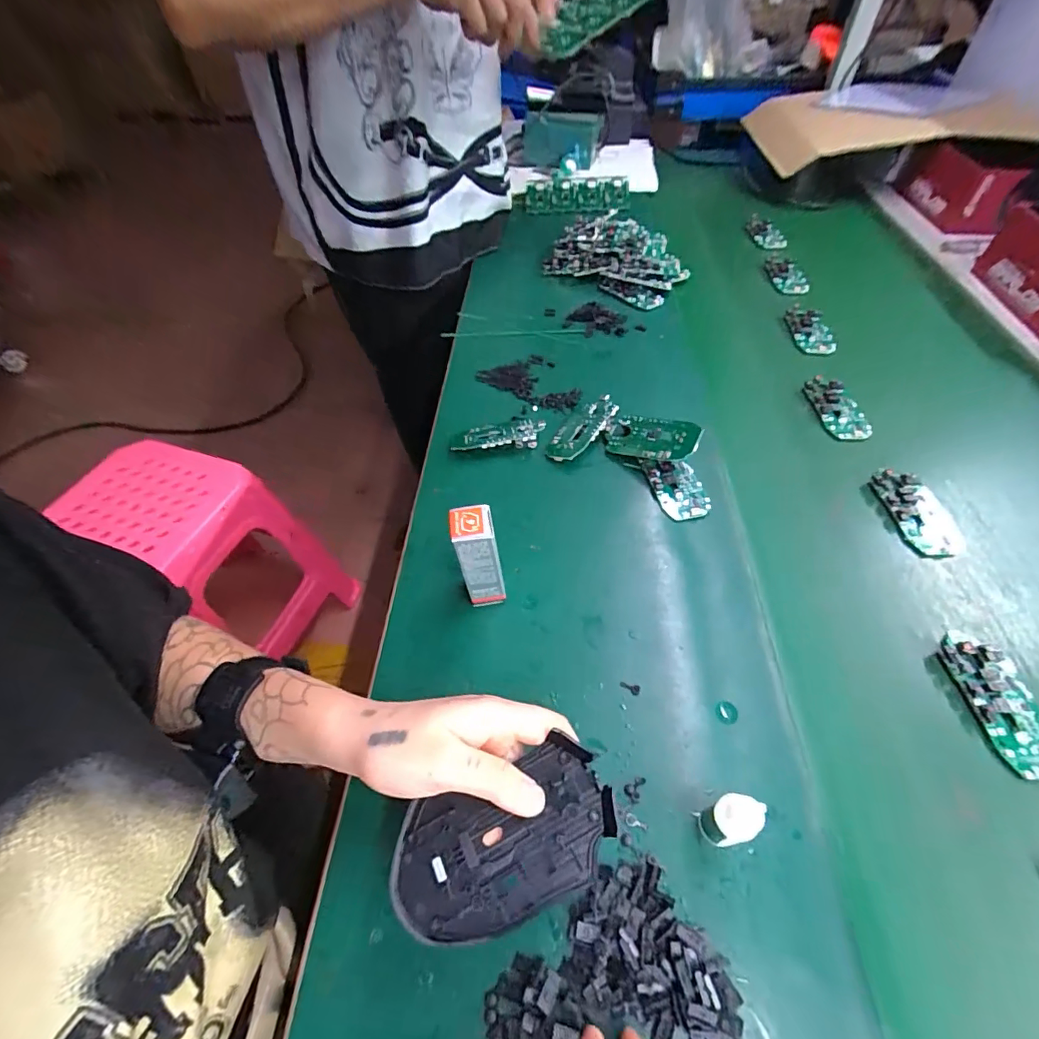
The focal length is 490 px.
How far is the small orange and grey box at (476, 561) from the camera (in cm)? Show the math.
Edges: (467, 506), (486, 605)
Actual span ≈ 7.7 cm
Apparent span = √((486 - 467)² + (605 - 506)²) = 101 px
Depth = focal length × actual span / apparent span = 490 × 7.7 / 101 = 37.4 cm
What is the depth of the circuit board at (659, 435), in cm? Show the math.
Edges: (603, 435), (698, 445)
Actual span ≈ 9.4 cm
Apparent span = √((698 - 603)² + (445 - 435)²) = 96 px
Depth = focal length × actual span / apparent span = 490 × 9.4 / 96 = 48.0 cm
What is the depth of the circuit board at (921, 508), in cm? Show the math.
Edges: (888, 469), (946, 558)
Actual span ≈ 9.7 cm
Apparent span = √((946 - 888)² + (558 - 469)²) = 106 px
Depth = focal length × actual span / apparent span = 490 × 9.7 / 106 = 44.8 cm
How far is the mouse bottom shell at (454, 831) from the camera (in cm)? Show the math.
Edges: (392, 902), (611, 790)
Actual span ≈ 12.5 cm
Apparent span = √((611 - 392)² + (902 - 790)²) = 246 px
Depth = focal length × actual span / apparent span = 490 × 12.5 / 246 = 24.9 cm
